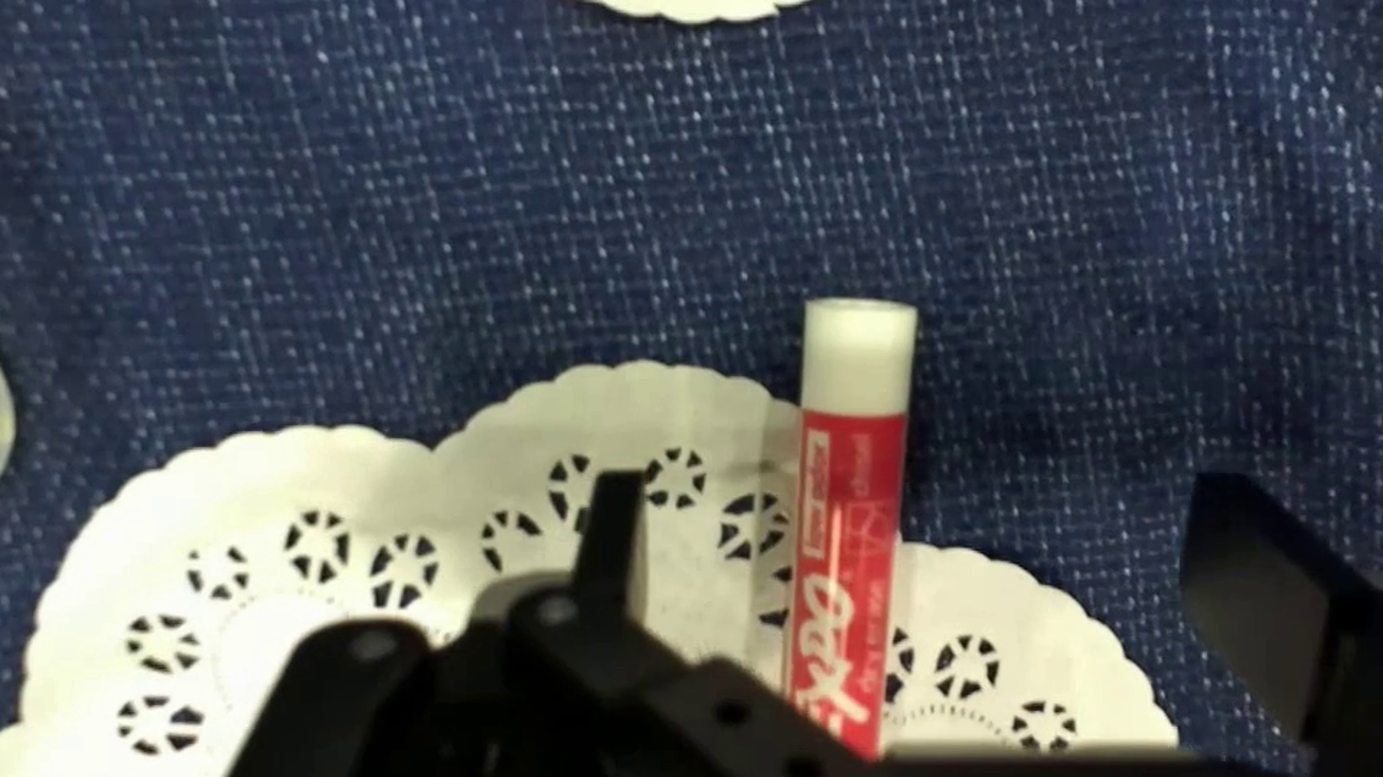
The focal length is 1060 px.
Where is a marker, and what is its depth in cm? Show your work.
Location: (853, 495)
Endpoints: (798, 523), (899, 531)
Span in the image = √((899 − 798)² + (531 − 523)²) = 101 px
Physical span ≈ 1.7 cm
Distance from the camera = focal length × physical span / span in the image = 1060 × 1.7 / 101 = 17.8 cm
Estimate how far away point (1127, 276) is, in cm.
18.3
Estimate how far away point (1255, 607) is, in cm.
13.2
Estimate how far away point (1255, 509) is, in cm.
14.2
